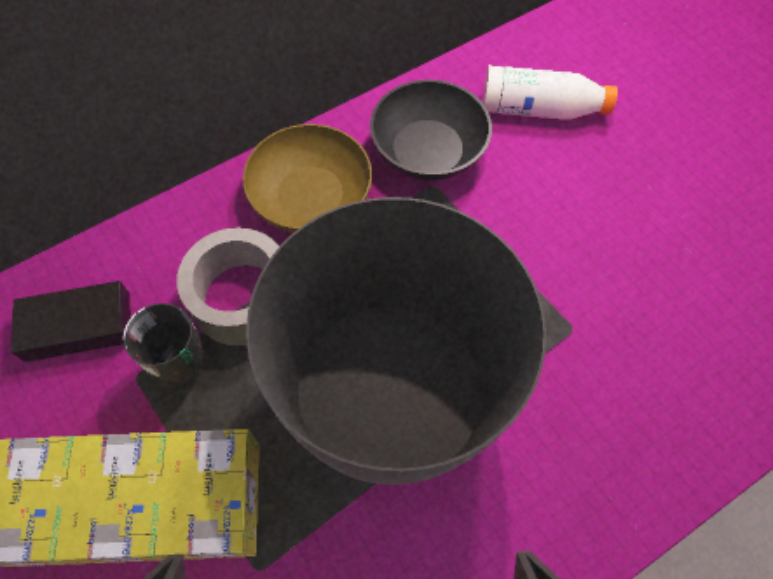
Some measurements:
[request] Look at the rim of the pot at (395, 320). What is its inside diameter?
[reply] 207mm.
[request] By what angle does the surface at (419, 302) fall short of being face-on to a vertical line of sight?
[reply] 79 deg.
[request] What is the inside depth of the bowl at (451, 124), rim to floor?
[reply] 35mm.
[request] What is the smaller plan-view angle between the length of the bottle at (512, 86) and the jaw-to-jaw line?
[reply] 8 deg.
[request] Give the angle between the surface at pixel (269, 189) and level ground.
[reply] 26 deg.
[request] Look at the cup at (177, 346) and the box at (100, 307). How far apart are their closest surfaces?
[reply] 32mm.
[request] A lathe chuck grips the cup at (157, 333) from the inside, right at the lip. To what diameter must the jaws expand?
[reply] 55mm.
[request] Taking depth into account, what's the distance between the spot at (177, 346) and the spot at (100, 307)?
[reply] 81mm.
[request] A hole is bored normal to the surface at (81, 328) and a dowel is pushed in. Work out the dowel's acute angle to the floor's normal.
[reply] 1 deg.
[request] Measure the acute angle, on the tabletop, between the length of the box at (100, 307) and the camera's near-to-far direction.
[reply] 75 deg.
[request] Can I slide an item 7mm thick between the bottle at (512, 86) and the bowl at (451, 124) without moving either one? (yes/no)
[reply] Yes.
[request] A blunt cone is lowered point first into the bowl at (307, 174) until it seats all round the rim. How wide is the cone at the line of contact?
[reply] 131mm.
